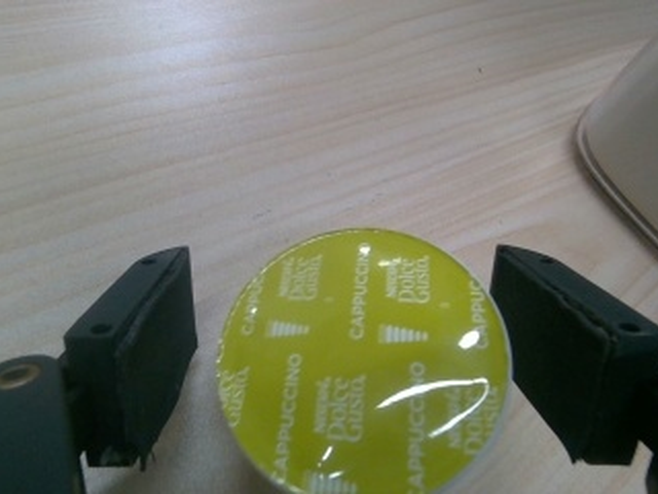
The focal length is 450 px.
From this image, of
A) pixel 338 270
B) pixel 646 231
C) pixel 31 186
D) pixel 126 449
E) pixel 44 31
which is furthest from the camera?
pixel 646 231

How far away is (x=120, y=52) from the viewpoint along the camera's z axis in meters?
0.15

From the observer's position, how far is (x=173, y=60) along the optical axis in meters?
0.16

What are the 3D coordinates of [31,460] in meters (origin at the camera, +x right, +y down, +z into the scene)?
(-0.033, 0.023, 0.046)

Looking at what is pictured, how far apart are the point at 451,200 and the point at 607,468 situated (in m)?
0.09

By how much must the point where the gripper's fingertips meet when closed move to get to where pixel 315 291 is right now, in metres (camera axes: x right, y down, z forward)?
(-0.004, 0.001, -0.023)

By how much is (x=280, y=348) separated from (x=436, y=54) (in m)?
0.17

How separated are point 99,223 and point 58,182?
0.060ft

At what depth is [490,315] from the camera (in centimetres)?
7.3

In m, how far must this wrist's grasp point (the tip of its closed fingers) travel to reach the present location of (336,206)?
0.04

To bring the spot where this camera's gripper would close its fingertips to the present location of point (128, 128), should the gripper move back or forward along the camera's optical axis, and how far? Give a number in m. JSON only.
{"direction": "forward", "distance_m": 0.024}

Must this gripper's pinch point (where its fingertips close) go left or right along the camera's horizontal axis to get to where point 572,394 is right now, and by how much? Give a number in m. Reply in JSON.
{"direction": "right", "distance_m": 0.038}

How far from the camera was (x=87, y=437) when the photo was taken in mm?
64

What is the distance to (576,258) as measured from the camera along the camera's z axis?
162 mm

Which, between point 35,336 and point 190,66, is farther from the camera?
point 190,66

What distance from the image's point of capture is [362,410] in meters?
0.06

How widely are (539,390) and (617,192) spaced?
129mm

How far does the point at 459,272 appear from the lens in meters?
0.08

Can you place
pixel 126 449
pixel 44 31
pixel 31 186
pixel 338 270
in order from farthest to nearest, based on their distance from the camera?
pixel 44 31 → pixel 31 186 → pixel 338 270 → pixel 126 449

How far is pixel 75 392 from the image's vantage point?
6.2 centimetres

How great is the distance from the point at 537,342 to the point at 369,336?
3.4 centimetres

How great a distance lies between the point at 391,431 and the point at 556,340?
0.115 feet

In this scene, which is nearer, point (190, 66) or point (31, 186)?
point (31, 186)

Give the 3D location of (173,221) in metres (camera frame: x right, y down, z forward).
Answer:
(-0.045, -0.007, 0.126)

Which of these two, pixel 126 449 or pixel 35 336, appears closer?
pixel 126 449

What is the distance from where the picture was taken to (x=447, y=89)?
0.19 meters

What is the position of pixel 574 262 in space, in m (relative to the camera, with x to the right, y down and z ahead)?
(0.085, 0.005, 0.161)
